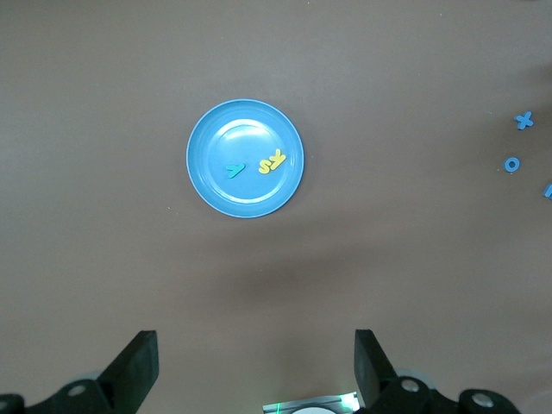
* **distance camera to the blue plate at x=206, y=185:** 0.579 meters
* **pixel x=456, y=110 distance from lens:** 0.561 meters
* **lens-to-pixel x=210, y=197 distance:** 0.580 meters
